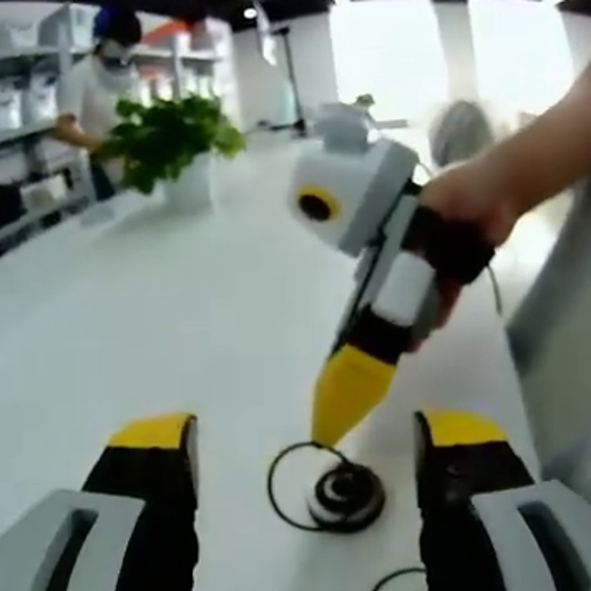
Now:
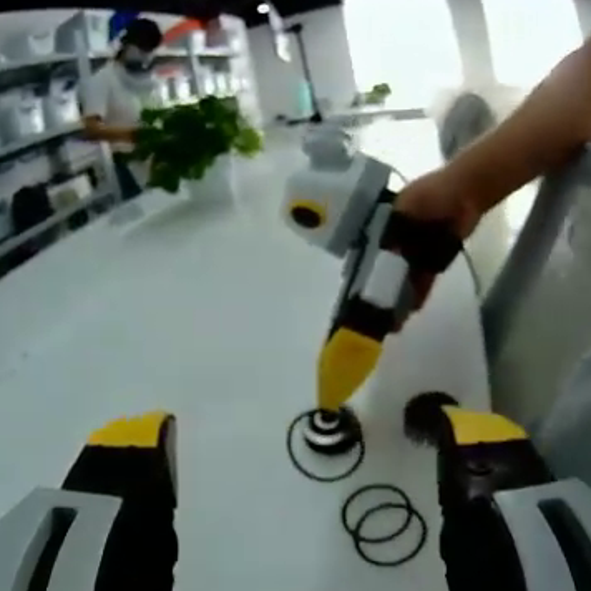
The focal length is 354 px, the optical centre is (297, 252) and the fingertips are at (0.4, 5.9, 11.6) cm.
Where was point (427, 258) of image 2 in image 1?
[454, 264]
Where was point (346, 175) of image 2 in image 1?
[365, 160]
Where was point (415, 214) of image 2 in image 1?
[443, 212]
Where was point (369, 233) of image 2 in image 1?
[388, 231]
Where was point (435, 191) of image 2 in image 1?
[468, 186]
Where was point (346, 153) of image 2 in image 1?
[366, 135]
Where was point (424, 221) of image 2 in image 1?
[452, 221]
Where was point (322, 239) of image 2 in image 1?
[334, 235]
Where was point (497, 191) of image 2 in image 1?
[535, 192]
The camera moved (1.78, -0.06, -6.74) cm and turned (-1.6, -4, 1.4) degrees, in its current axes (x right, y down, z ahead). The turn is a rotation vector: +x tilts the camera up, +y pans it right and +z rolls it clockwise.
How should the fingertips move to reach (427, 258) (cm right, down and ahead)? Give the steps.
In image 1: (454, 264)
Lens distortion: too large to triangulate
Depth by eye ≈ 24.8 cm
Right of the camera ≈ 9.6 cm
Down from the camera ≈ 0.4 cm
Offset = (right, down, depth) - fingertips = (9.6, 0.4, 24.8) - (0.4, 5.9, 11.6) = (9.2, -5.5, 13.2) cm
Between the fingers? no
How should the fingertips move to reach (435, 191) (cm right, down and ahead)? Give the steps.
In image 1: (468, 186)
Lens distortion: too large to triangulate
Depth by eye ≈ 24.5 cm
Right of the camera ≈ 10.2 cm
Down from the camera ≈ -4.5 cm
Offset = (right, down, depth) - fingertips = (10.2, -4.5, 24.5) - (0.4, 5.9, 11.6) = (9.8, -10.4, 12.9) cm
Between the fingers? no
